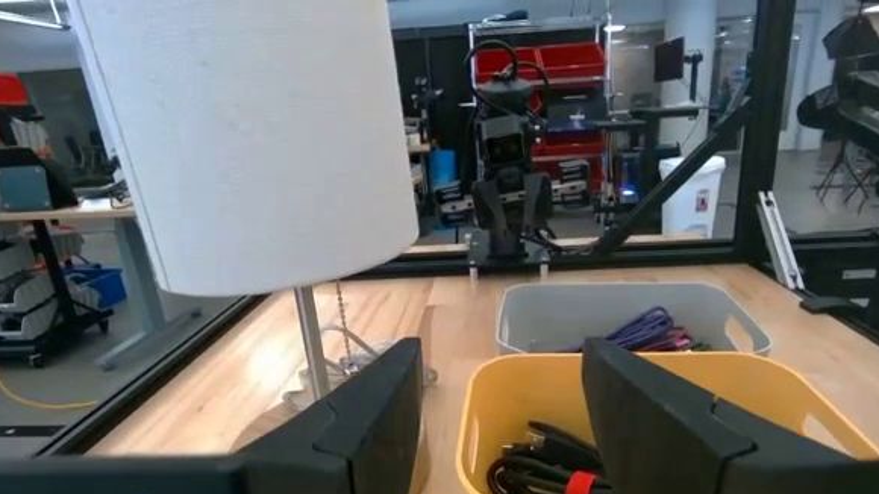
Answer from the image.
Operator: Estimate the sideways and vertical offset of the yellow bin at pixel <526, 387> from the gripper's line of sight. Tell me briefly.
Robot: Correction is 3.6 cm right and 14.0 cm down.
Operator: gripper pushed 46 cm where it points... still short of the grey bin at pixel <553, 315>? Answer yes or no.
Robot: No
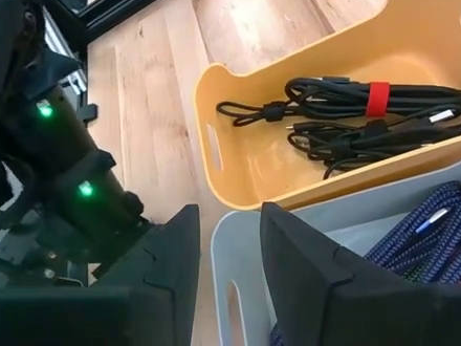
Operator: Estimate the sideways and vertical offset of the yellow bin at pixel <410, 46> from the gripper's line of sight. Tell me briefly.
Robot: Correction is 16.7 cm right and 4.5 cm up.
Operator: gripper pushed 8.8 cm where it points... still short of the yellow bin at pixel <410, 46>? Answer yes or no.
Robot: Yes
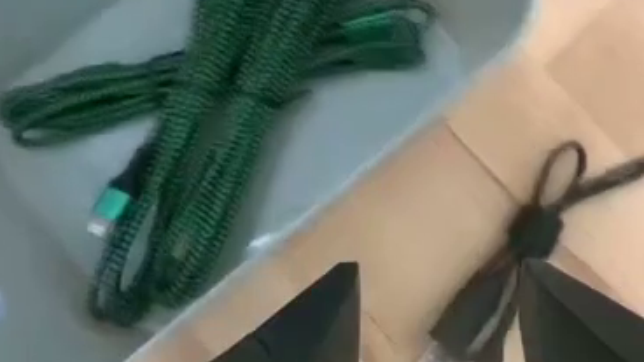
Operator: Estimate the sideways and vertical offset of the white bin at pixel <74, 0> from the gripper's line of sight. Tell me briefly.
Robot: Correction is 13.3 cm left and 4.7 cm up.
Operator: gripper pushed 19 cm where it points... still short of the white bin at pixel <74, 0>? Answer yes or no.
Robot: No
